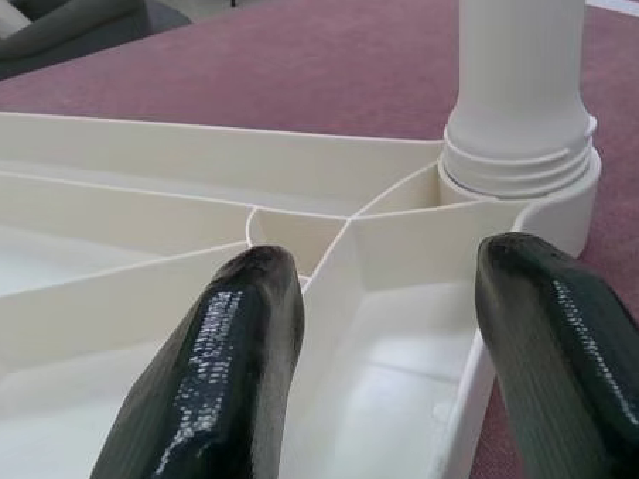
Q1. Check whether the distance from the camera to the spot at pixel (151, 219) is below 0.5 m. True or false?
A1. True

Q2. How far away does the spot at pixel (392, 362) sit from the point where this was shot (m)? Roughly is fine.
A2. 0.17 m

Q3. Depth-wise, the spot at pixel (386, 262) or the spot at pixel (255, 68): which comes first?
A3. The spot at pixel (386, 262)

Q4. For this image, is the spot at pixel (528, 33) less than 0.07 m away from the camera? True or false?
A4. False

